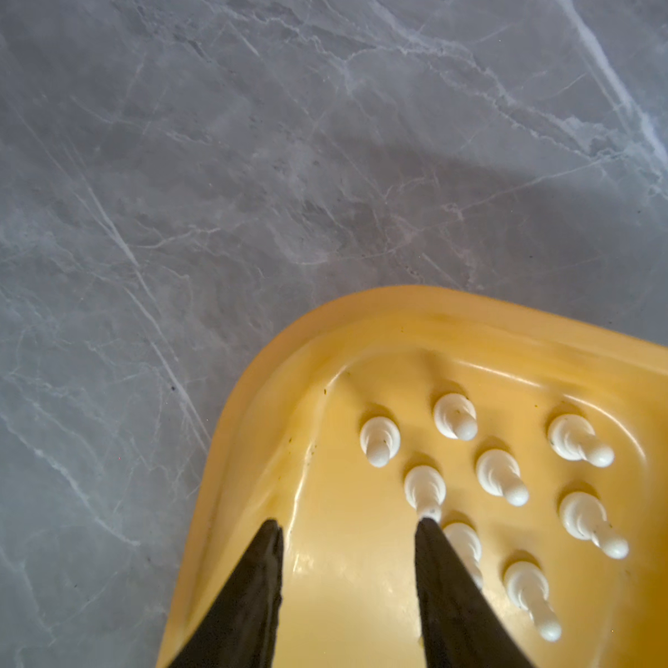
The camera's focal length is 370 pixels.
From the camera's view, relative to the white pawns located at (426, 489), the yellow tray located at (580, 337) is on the right.
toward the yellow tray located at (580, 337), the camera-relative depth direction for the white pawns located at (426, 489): closer
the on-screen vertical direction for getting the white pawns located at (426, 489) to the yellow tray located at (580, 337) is up
